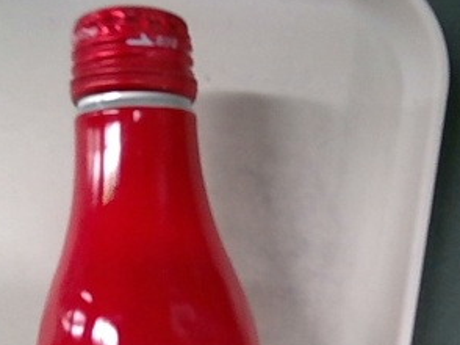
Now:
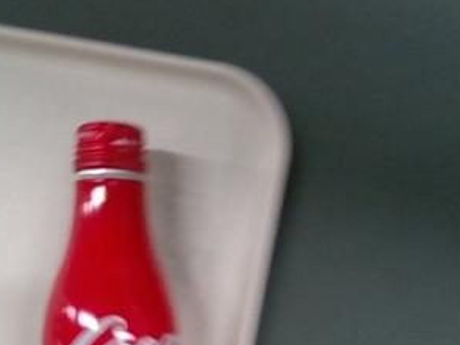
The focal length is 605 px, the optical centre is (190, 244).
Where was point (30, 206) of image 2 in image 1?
[55, 188]
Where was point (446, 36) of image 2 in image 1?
out of view
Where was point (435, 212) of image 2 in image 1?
out of view
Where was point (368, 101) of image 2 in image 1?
out of view
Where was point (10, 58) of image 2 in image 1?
out of view
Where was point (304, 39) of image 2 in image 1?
out of view
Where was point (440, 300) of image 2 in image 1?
out of view
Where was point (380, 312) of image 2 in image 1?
out of view
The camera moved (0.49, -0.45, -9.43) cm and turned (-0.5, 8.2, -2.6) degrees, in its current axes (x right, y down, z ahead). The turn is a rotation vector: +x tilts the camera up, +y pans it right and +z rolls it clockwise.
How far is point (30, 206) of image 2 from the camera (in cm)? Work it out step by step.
Same point in image 1: (55, 188)
Lens distortion: small
Corrected for the turn = (55, 188) rotated by (0.5, -8.2, 2.6) degrees = (-37, 172)
Disparity in x = -37 - 30 = -67 px
Pixels from centre = -37 - 190 = -227 px
Depth = (focal length × move right - pixels from centre × move ahead) / disparity = (605 × 0.49 - (-227) × (-9.43)) / (-67) = (296.45 - 2140.61) / (-67) = -1844.16 / (-67) = 27.5 cm
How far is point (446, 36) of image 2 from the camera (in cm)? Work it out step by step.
Same point in image 1: out of view, so can't triangulate
Depth ≈ 27.7 cm
